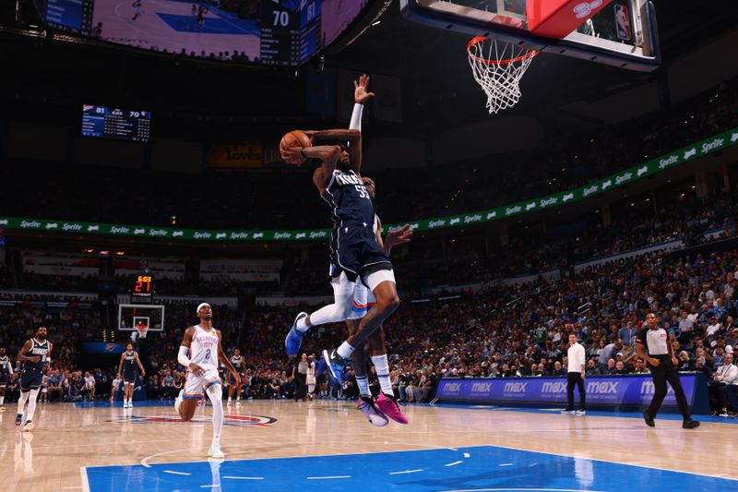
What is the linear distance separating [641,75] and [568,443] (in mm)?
27493

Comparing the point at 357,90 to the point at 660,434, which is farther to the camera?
the point at 660,434

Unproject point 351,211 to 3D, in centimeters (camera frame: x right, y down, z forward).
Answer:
(-16, -31, 570)

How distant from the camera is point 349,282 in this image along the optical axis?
5.70 m

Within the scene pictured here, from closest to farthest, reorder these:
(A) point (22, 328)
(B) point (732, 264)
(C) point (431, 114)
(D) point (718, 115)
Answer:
(B) point (732, 264), (D) point (718, 115), (A) point (22, 328), (C) point (431, 114)

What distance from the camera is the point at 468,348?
24.5 m

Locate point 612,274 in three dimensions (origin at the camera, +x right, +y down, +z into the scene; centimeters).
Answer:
(929, 109, 2380)

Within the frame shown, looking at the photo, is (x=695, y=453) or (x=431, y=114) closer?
(x=695, y=453)

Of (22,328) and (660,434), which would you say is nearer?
(660,434)

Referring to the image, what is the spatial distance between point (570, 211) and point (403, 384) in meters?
15.8

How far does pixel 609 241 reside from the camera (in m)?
27.7

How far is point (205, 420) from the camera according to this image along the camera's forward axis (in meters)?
13.4

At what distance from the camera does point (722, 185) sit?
27.1m

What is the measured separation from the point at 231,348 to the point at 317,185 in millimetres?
28800

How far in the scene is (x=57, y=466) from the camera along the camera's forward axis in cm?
662

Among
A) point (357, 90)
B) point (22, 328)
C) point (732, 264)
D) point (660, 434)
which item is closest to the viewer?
point (357, 90)

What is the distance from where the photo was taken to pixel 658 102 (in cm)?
3116

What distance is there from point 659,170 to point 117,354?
85.7 feet

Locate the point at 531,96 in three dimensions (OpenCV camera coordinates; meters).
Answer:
(8.96, -8.22, 34.25)

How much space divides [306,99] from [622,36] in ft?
80.5

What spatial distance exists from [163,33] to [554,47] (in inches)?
688

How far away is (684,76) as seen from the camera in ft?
98.2

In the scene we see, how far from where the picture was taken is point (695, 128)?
2558cm
